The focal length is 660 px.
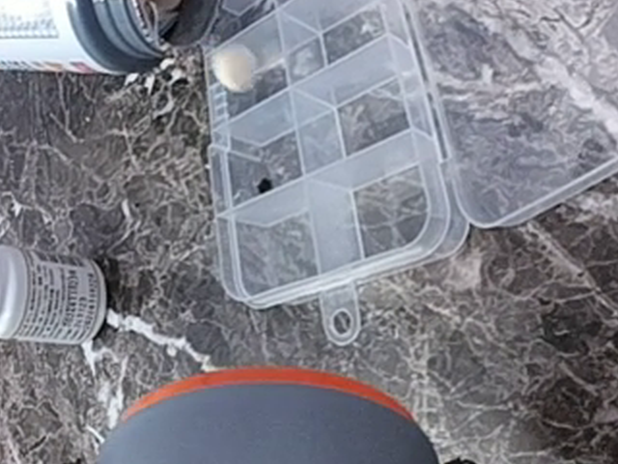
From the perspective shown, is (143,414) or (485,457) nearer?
(143,414)

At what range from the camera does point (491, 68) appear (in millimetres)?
153

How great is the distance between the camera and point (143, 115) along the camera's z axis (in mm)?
241

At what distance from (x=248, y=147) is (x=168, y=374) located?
0.256ft

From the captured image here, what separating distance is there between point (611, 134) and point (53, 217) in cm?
22.7

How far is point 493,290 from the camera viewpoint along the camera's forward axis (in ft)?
0.477

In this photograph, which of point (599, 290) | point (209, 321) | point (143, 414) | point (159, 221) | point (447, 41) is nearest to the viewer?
point (143, 414)

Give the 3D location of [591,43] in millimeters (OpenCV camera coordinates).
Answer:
(65, -41, 136)

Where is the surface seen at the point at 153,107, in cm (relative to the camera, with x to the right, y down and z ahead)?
(-5.7, -4.6, 23.7)

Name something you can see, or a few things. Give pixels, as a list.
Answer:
- clear organiser box [329,113]

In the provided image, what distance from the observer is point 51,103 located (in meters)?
0.292

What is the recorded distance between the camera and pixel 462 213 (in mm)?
151

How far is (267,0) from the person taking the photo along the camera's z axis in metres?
0.205

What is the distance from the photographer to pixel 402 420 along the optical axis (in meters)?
0.084

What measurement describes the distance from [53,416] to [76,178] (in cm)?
10.0

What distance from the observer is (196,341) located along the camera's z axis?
205mm

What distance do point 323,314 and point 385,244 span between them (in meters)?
0.026

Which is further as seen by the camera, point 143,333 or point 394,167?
point 143,333
